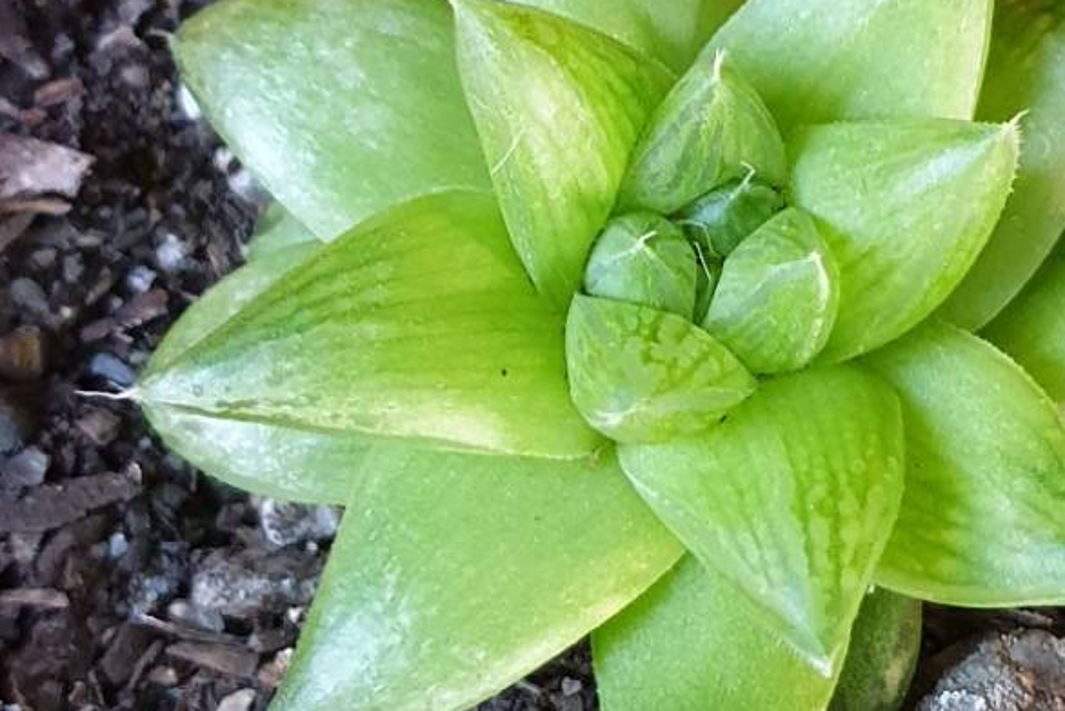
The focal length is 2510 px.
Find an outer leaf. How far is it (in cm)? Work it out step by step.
Location: (393, 342)
Opposite edges: (149, 364), (560, 335)
Apparent size = sqrt((560 - 149)^2 + (364 - 335)^2) = 412 px
Physical size: about 2.4 cm
Distance = focal length * physical size / apparent size = 2510 * 2.4 / 412 = 14.6 cm
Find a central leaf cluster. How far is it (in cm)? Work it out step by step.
Location: (696, 268)
Opposite edges: (649, 439), (747, 86)
Apparent size = sqrt((747 - 649)^2 + (439 - 86)^2) = 366 px
Physical size: about 2.2 cm
Distance = focal length * physical size / apparent size = 2510 * 2.2 / 366 = 15.1 cm
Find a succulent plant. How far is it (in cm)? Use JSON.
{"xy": [673, 300], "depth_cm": 15.3}
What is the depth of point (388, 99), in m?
0.165
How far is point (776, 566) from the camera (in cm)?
14.4
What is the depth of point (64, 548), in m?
0.186
